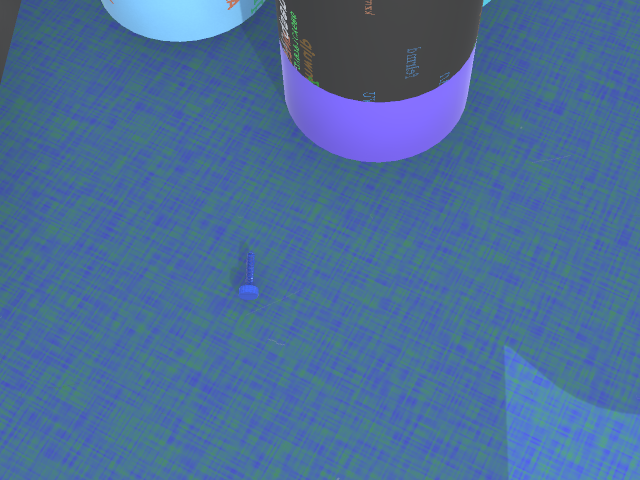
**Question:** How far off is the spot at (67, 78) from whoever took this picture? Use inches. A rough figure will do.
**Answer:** 17 in, roughly.

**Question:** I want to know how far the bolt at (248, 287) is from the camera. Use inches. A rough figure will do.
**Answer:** Depth: 15 in.

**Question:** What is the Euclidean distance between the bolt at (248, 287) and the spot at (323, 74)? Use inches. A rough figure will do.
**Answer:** It comes to 3 in.

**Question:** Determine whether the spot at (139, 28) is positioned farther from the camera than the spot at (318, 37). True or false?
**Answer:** True

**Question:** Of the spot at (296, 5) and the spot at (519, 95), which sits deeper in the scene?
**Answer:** The spot at (519, 95) lies farther out.

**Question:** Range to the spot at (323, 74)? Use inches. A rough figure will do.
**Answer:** The spot at (323, 74) sits about 14 in away.

